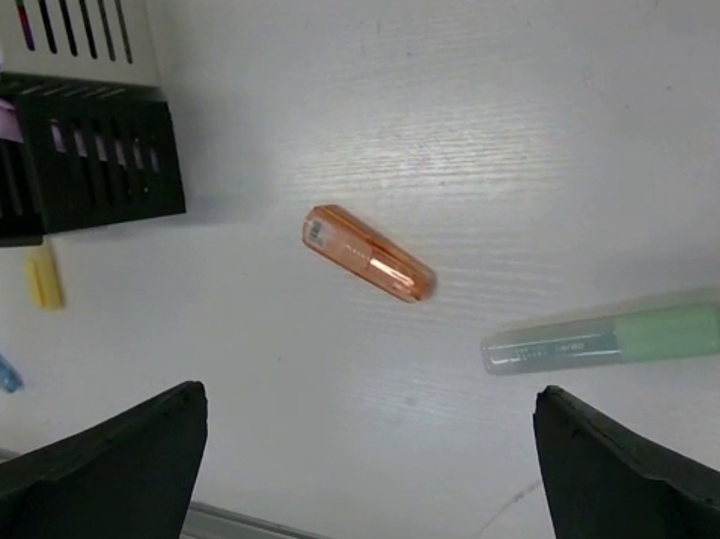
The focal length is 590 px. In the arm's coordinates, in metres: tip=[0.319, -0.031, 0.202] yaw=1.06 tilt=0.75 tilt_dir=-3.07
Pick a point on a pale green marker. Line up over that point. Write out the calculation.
Pale green marker: pixel (687, 331)
Going straight down, the gripper lands at: (545, 275)
Gap right in the image ~ 0.070 m
Gap up in the image ~ -0.017 m
Image right, in the arm's axes = (cos(yaw), sin(yaw)) = (cos(1.06), sin(1.06)) = (0.489, 0.872)
Image up, in the arm's axes = (-sin(yaw), cos(yaw)) = (-0.872, 0.489)
Move = gap right * image right + gap up * image up = 0.070 * (0.489, 0.872) + (-0.017) * (-0.872, 0.489) = (0.049, 0.053) m
Goal = tip + move = (0.319, -0.031) + (0.049, 0.053) = (0.368, 0.022) m
Length of the move = sqrt(0.049**2 + 0.053**2) = 0.072 m
Already lined up (within 0.02 m)? 0.072 >= 0.02, so no
